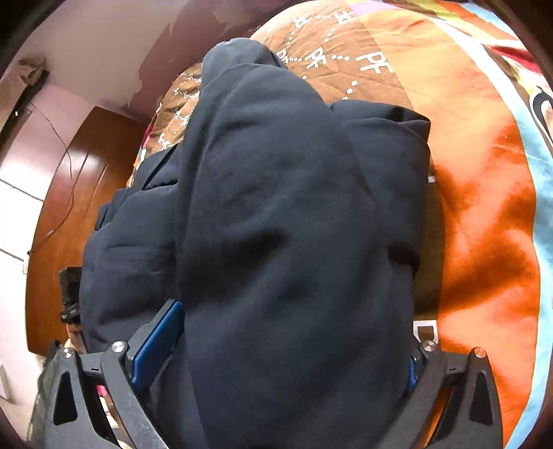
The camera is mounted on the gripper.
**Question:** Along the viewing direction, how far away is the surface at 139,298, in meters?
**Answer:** 0.12

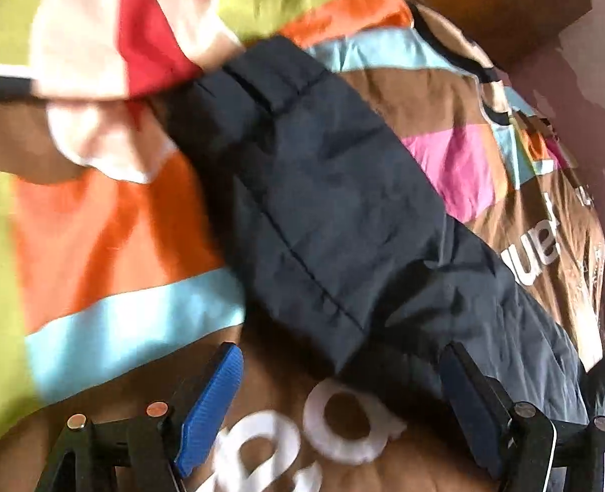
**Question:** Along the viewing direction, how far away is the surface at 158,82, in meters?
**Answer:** 0.12

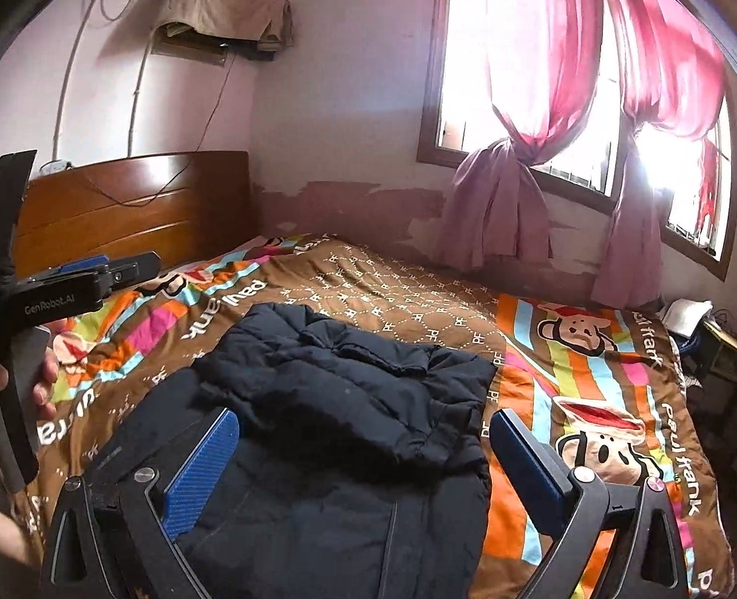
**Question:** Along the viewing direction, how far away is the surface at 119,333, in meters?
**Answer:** 0.60

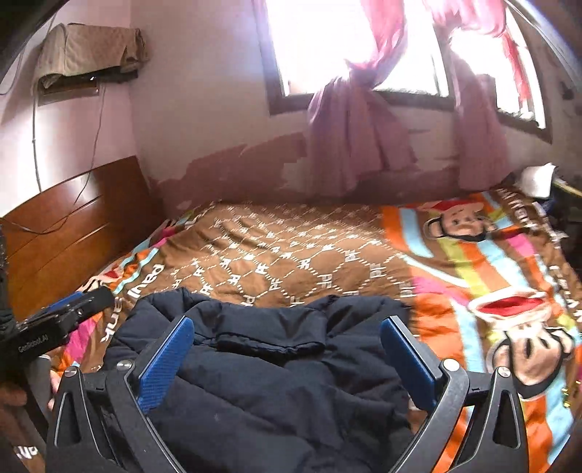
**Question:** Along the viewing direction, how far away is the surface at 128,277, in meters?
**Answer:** 0.65

